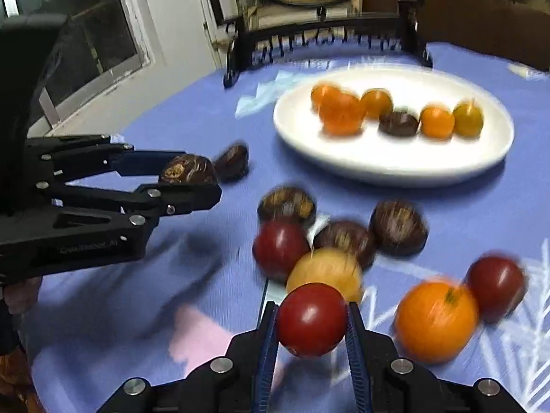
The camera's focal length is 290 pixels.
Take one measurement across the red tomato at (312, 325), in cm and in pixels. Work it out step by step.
Real size ≈ 3.0 cm
Opposite edges: (312, 282), (312, 357)
Size in the image = 357 − 282 = 75 px
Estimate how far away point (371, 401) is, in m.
0.064
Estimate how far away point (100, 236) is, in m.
0.093
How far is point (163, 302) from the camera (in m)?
0.191
